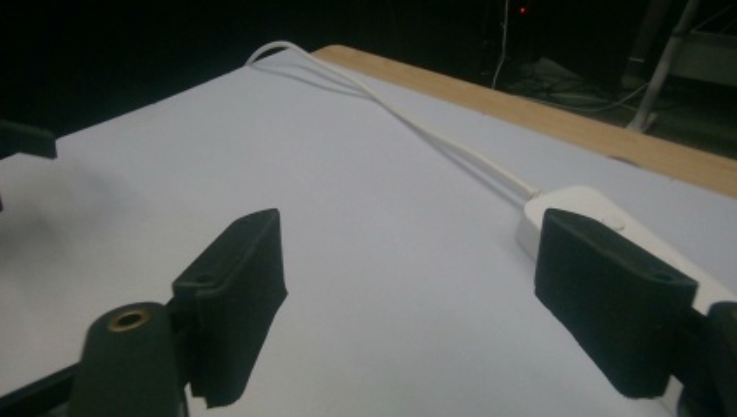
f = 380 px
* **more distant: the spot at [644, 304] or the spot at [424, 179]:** the spot at [424, 179]
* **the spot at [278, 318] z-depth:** 26.8cm
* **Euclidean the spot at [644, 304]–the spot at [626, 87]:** 198.9cm
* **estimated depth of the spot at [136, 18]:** 66.4cm
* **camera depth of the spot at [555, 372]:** 22.6cm
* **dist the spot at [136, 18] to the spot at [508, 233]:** 72.7cm
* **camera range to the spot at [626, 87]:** 164.2cm
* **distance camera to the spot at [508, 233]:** 30.8cm
